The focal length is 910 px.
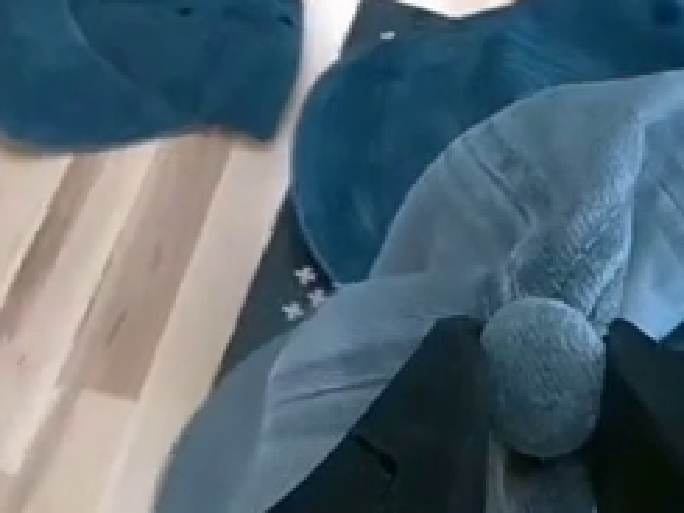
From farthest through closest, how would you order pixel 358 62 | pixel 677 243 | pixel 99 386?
1. pixel 99 386
2. pixel 358 62
3. pixel 677 243

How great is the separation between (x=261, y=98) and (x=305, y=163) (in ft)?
0.730

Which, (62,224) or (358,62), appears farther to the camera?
(62,224)

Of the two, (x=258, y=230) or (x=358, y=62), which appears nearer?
(x=358, y=62)

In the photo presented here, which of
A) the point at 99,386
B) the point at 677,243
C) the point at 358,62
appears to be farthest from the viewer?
the point at 99,386

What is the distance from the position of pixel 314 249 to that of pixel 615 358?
278 millimetres

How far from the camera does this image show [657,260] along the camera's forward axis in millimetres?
127

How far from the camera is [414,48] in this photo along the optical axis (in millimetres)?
376

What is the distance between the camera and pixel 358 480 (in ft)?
0.225

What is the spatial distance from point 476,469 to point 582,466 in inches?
1.19

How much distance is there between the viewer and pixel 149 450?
50.0 centimetres

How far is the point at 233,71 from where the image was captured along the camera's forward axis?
574 mm

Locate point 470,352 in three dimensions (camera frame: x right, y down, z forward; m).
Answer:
(0.014, 0.010, 0.094)

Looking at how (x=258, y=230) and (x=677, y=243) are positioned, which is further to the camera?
(x=258, y=230)

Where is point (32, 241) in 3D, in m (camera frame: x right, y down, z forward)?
(-0.174, -0.010, 0.546)

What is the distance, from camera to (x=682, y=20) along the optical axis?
30.3 centimetres

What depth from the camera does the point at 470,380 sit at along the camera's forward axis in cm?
8.7

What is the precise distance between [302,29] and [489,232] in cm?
50.3

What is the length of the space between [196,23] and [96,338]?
0.205 m

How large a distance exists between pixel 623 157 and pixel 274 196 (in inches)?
18.01

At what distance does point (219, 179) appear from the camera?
22.39 inches

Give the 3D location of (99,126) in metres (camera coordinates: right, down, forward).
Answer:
(-0.143, -0.079, 0.564)

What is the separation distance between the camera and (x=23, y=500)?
19.21 inches
